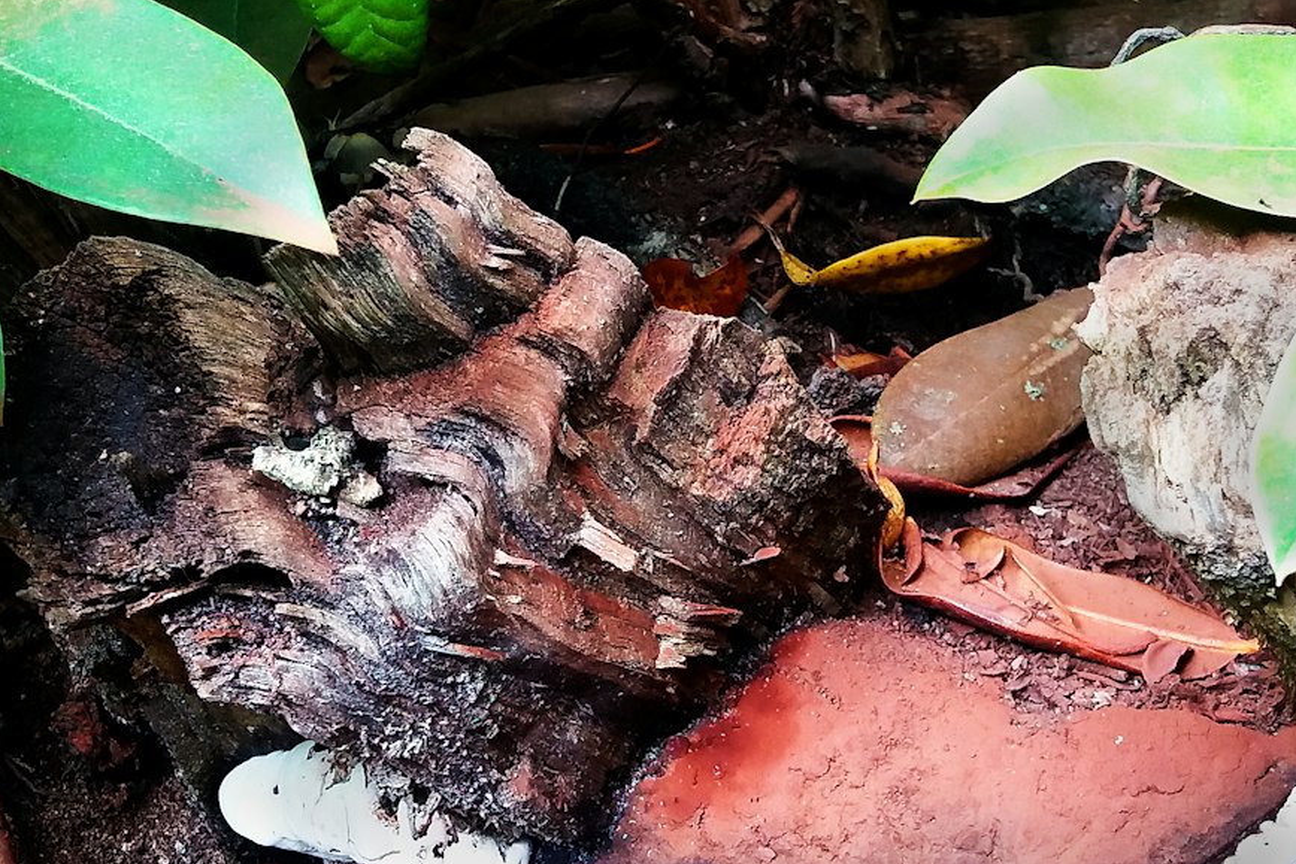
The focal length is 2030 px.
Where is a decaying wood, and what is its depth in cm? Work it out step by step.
Pixel: (414, 494)
Edge pixels: (9, 442), (862, 545)
Apparent size = √((862 - 9)² + (545 - 442)²) = 859 px
True size ≈ 19.0 cm
Depth = focal length · true size / apparent size = 2030 · 19.0 / 859 = 44.9 cm
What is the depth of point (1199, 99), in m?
0.36
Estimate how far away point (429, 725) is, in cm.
47.0
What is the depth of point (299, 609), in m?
0.45
